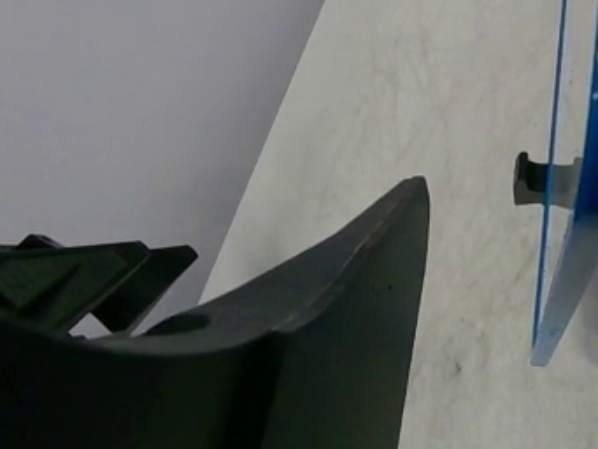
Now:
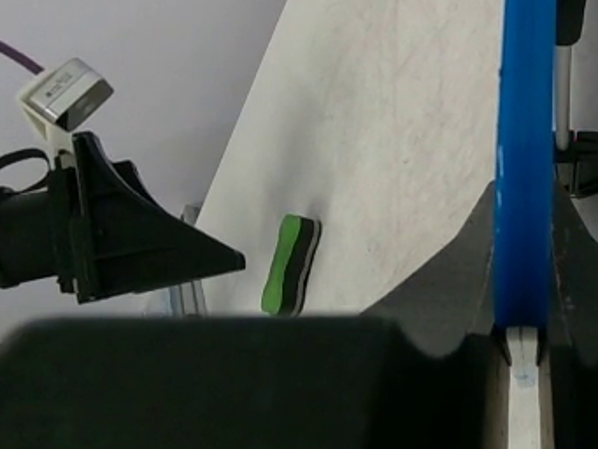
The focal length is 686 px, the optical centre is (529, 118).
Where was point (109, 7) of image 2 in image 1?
[96, 129]
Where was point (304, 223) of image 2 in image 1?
hidden
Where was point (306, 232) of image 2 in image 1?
hidden
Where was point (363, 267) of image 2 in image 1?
hidden
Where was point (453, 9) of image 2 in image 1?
[456, 85]
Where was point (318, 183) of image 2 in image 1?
hidden
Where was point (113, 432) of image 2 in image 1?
on the gripper
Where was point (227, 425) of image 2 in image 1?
on the gripper
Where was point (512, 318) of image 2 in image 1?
on the gripper
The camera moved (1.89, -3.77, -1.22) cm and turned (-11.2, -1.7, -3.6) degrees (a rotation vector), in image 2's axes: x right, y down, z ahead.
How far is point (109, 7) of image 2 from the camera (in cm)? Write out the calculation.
Match in image 1: (96, 129)
Lens distortion: small
With the camera's turn undone = (96, 129) rotated by (11.2, 1.7, 3.6) degrees = (120, -32)
Shift in y = -32 − 7 = -39 px
Pixels from centre = -32 − 118 = -150 px
Depth = (focal length × move down − pixels from centre × move ahead) ÷ shift = (686 × (-3.77) − (-150) × (-1.22)) ÷ (-39) = (-2586.22 − 183) ÷ (-39) = -2769.22 ÷ (-39) = 71.0 cm
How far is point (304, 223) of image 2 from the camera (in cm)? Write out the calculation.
Match in image 1: hidden, so can't triangulate
Estimated depth ≈ 48.9 cm
